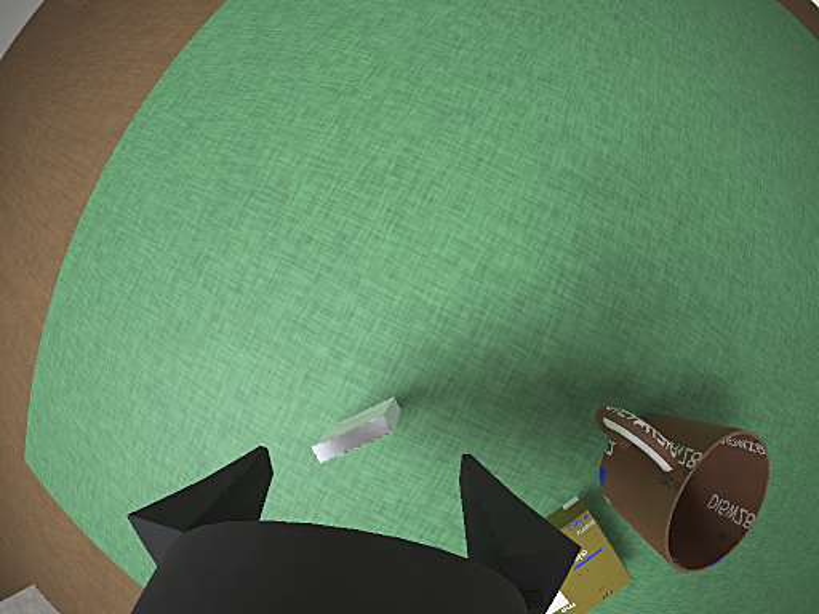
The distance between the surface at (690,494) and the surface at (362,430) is 20.2 centimetres.
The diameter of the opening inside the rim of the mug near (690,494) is 6.9 centimetres.
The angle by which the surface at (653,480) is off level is 88 deg.
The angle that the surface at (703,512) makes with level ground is 87 deg.
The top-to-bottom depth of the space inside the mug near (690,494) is 7.3 centimetres.
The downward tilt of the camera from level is 84 deg.
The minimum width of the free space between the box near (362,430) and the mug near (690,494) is 9.5 centimetres.
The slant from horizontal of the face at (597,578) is 0 deg.
